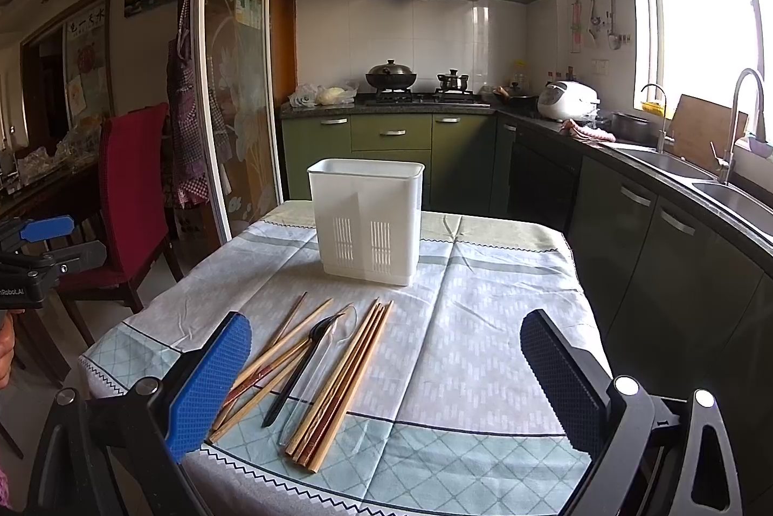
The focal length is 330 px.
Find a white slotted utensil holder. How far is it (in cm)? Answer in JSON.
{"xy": [367, 223], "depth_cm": 41.9}
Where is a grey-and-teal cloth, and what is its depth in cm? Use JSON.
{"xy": [481, 332], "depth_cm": 36.2}
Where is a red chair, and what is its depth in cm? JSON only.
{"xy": [131, 192], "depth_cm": 92.2}
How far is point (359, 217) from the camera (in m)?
0.419
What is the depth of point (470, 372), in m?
0.311
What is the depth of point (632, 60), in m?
1.169
